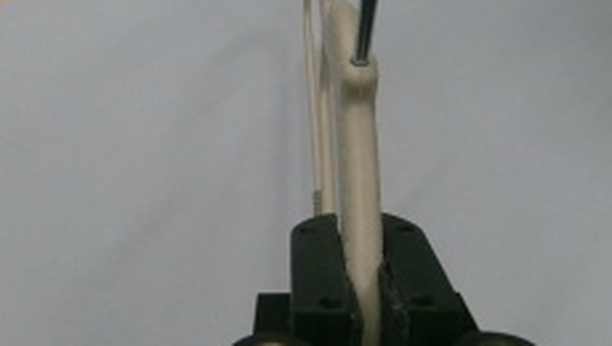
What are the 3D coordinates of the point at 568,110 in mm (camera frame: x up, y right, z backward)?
(30, 129, -290)

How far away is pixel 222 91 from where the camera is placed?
0.316 meters

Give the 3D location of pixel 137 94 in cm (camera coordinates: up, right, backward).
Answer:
(4.2, -9.3, -31.9)

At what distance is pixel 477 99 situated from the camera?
0.983 feet

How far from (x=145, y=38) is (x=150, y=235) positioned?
14.8 centimetres

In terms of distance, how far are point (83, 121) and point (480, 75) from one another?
0.211 m

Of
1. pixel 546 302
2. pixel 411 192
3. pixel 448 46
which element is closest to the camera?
pixel 546 302

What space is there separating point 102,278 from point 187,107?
107 millimetres

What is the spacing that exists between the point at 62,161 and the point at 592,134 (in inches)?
10.19

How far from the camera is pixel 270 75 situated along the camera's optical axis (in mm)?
322

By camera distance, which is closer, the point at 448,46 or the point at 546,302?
the point at 546,302

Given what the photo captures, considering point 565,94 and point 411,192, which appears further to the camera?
point 565,94

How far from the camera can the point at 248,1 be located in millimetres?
370

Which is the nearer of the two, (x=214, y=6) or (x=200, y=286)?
(x=200, y=286)

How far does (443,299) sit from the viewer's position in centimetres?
7.7

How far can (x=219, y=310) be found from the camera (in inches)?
9.00

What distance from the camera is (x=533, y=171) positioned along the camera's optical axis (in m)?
0.266

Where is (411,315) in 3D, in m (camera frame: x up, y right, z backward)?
(-0.019, 0.014, -0.074)

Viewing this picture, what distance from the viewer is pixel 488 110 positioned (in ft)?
0.963

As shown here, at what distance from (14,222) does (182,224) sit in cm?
8.1

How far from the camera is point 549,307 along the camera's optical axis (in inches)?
8.69

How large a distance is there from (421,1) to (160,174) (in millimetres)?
190

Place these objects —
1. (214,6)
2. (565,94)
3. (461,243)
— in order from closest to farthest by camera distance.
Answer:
(461,243) → (565,94) → (214,6)
